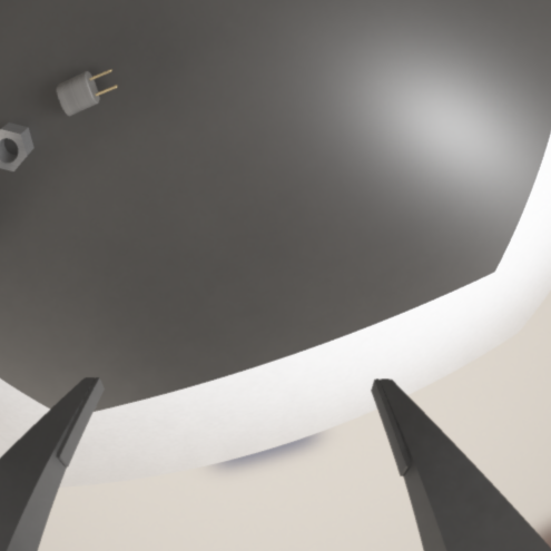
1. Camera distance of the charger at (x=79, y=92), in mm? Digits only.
154
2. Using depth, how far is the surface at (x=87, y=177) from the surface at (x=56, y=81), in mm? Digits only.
86
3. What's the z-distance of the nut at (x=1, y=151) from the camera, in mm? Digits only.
161
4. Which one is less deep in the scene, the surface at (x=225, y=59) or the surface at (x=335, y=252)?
surface at (x=225, y=59)
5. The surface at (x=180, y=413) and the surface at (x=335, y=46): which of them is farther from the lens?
surface at (x=180, y=413)
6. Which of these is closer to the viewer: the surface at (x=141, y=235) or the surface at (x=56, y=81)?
surface at (x=56, y=81)
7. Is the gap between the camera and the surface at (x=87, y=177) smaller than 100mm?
No
